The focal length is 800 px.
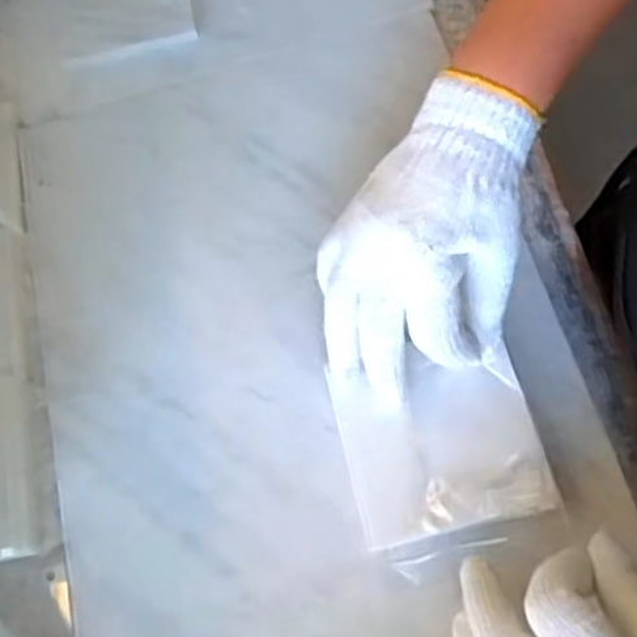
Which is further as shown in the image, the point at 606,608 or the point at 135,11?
the point at 135,11

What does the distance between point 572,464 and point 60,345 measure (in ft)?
1.009

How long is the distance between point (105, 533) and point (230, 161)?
0.241m

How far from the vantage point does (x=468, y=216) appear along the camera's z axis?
38.0 centimetres

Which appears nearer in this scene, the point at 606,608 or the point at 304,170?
the point at 606,608

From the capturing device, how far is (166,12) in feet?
1.811

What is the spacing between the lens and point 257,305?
488mm

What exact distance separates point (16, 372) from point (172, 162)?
167 mm

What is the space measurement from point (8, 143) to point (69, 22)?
10.5 centimetres

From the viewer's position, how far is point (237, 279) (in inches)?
19.51

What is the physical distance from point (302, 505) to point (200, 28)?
33.5 centimetres

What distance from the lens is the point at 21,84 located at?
1.842ft

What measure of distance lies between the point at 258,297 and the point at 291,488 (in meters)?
0.114

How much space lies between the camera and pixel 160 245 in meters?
0.512

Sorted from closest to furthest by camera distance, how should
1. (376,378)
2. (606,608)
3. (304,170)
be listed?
(606,608) → (376,378) → (304,170)

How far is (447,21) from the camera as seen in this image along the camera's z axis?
0.548m

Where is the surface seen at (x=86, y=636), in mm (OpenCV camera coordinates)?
(-123, 166, 442)

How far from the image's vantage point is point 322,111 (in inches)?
20.78

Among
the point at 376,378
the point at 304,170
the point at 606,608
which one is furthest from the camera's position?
the point at 304,170

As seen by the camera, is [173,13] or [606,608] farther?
[173,13]

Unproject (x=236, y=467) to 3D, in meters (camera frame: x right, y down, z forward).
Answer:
(-0.047, 0.082, 0.464)

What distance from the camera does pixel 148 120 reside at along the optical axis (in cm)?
54.1

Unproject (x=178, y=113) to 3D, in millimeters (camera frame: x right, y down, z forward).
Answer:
(-97, -143, 540)
